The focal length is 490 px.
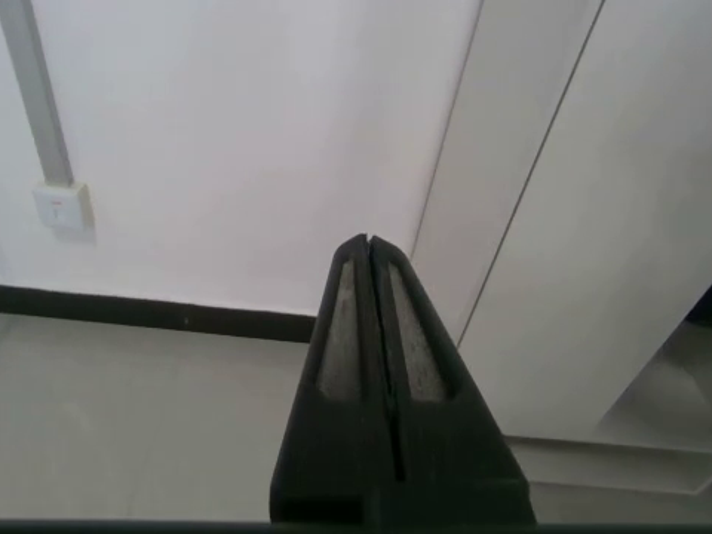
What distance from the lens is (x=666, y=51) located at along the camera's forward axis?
33.5 cm

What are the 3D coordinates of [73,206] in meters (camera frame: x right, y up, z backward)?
(-0.370, 0.078, -0.606)

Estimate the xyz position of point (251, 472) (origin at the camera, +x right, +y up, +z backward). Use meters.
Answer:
(-0.139, -0.272, -0.623)

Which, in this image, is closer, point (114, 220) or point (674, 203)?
point (674, 203)

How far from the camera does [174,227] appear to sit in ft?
2.152

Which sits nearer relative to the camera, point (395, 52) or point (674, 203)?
point (674, 203)

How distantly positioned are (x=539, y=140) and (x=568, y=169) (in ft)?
0.129

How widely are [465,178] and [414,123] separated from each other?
4.71 inches

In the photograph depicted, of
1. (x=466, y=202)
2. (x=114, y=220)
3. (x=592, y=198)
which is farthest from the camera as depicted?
(x=114, y=220)

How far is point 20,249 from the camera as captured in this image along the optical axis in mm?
660

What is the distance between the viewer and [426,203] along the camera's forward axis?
65.0 cm

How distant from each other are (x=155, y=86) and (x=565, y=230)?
470 millimetres

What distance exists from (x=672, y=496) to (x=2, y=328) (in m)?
1.052

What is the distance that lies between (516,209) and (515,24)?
0.537ft

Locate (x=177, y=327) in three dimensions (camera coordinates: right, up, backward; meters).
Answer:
(-0.285, -0.096, -0.748)

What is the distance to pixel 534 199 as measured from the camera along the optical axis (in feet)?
1.297

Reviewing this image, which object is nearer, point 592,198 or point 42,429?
point 592,198

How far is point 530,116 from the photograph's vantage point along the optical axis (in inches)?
14.69

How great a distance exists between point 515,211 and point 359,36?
0.922 feet

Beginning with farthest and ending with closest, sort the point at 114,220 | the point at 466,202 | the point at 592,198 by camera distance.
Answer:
the point at 114,220
the point at 466,202
the point at 592,198

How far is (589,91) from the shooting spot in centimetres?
34.6

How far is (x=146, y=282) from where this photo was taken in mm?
707

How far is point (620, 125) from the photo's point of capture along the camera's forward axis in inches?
14.33
